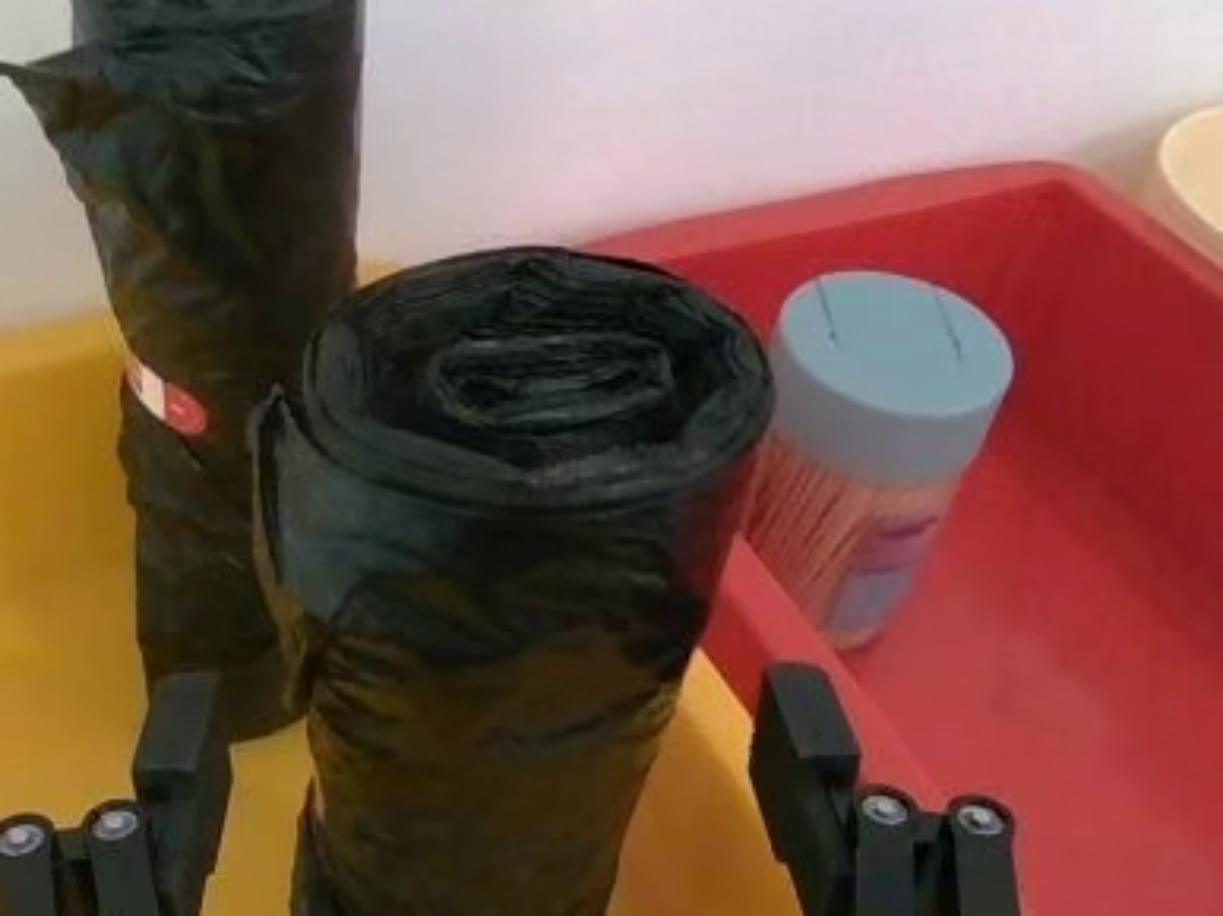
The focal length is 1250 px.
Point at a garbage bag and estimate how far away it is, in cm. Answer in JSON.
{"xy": [535, 475], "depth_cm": 11.5}
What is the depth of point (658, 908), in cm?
24.1
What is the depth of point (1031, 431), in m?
0.366
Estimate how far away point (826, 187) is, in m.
0.335
